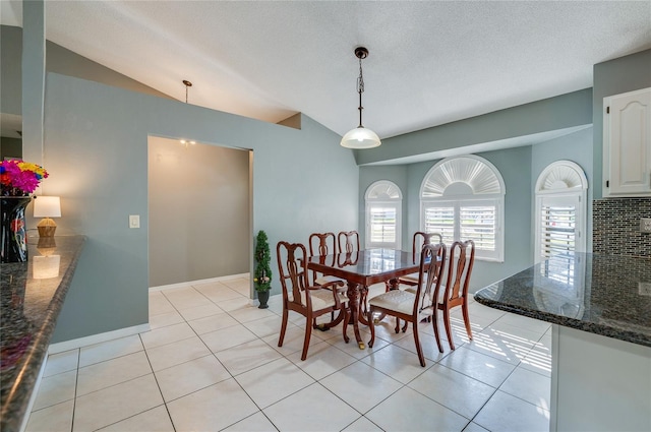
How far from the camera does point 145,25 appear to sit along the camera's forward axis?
2924 millimetres

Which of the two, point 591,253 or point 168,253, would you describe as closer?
point 591,253

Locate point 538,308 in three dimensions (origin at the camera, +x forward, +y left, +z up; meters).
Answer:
(1.02, -0.78, -0.34)

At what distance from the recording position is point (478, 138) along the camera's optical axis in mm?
3740

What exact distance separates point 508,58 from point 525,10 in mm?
525

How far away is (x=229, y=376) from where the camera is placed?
2244 mm

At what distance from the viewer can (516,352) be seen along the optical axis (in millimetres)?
2641

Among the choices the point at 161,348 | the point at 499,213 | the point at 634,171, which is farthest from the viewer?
the point at 499,213

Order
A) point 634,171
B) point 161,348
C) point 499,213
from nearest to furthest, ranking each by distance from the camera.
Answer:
point 634,171, point 161,348, point 499,213

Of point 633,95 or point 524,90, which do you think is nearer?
point 633,95

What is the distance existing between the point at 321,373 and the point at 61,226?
2889 mm

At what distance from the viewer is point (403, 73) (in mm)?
3104

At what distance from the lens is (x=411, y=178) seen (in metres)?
5.22

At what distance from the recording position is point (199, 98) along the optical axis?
439 cm

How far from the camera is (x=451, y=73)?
9.73ft

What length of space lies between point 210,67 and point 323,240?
8.68 ft

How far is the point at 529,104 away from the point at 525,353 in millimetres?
2760

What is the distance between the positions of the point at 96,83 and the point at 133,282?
214 centimetres

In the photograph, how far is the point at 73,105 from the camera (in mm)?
2787

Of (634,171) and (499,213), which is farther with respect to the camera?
(499,213)

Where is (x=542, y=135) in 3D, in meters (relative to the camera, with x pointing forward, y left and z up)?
(3.35, -2.63, 0.97)

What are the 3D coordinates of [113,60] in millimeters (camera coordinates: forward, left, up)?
(3656, 2799, 2054)

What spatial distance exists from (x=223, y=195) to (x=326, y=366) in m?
3.85
